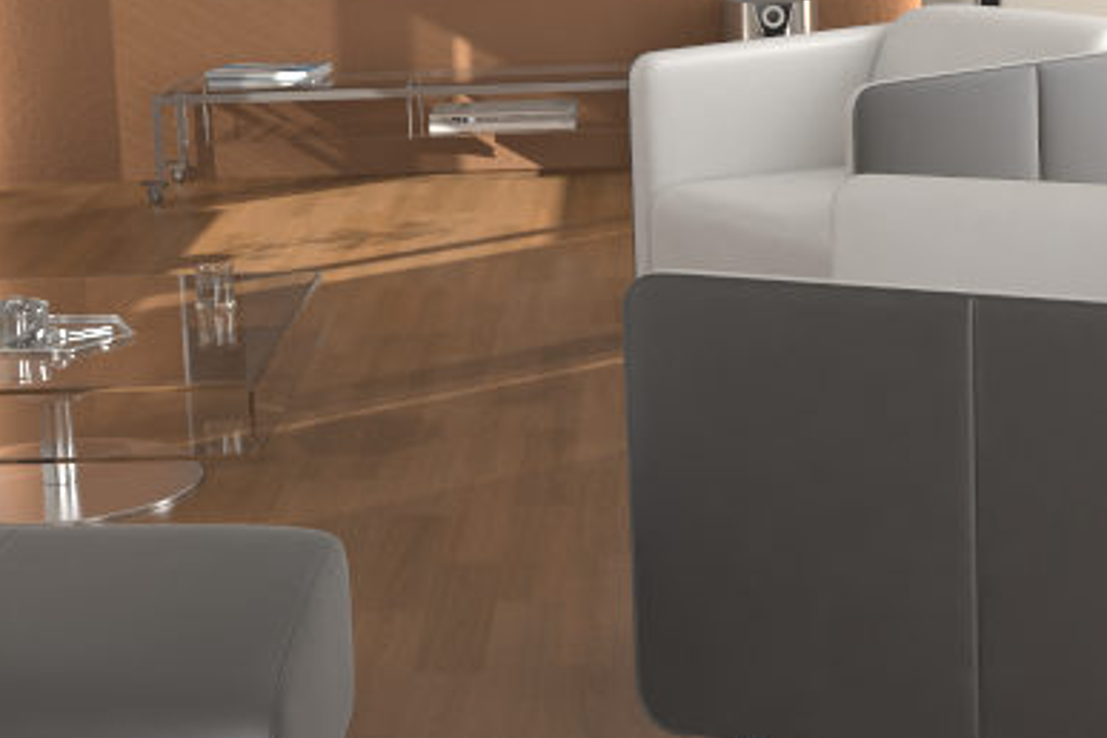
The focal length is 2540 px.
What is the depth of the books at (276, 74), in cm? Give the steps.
Opposite edges: (203, 77), (332, 74)
True span ≈ 39.4 cm
Span in pixels = √((332 − 203)² + (77 − 74)²) = 129 px
Depth = focal length × true span ÷ span in pixels = 2540 × 39.4 ÷ 129 = 775.8 cm
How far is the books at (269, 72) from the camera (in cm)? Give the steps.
Opposite edges: (204, 76), (332, 74)
True span ≈ 39.3 cm
Span in pixels = √((332 − 204)² + (76 − 74)²) = 128 px
Depth = focal length × true span ÷ span in pixels = 2540 × 39.3 ÷ 128 = 779.9 cm
